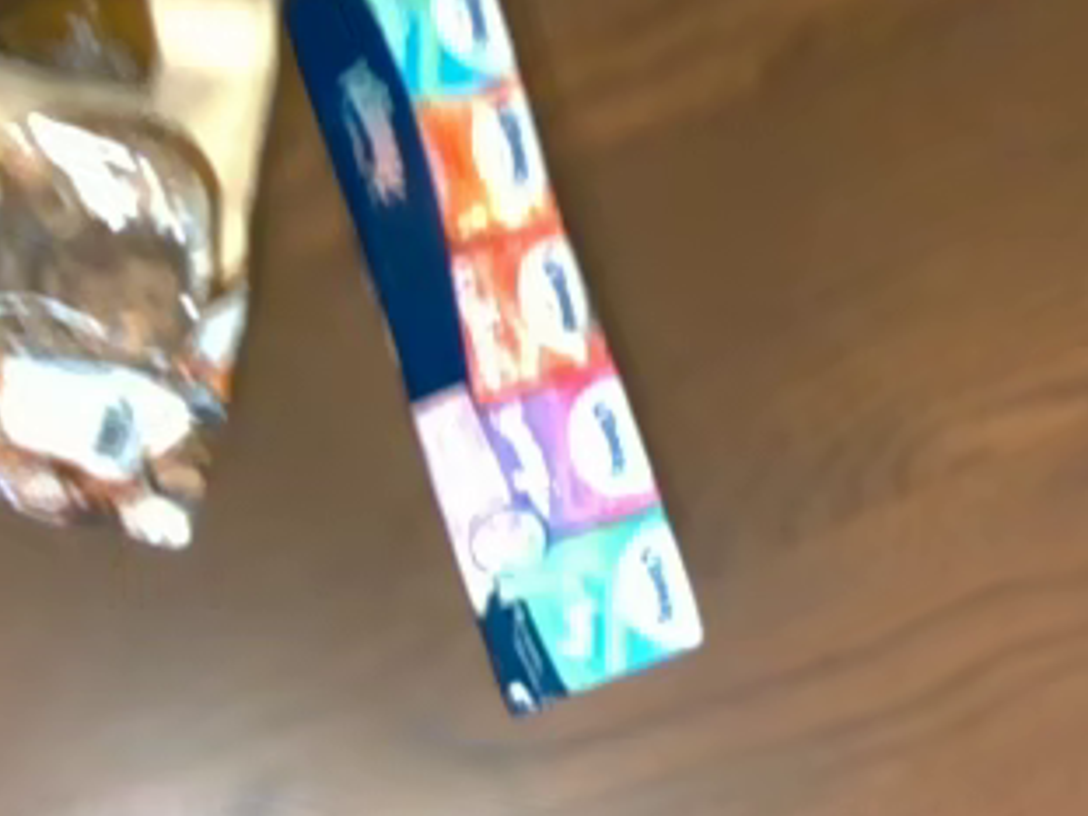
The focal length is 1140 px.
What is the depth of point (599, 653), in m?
0.390
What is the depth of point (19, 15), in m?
0.402
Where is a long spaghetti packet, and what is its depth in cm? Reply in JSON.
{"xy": [544, 485], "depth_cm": 39.1}
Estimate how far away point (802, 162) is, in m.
0.468
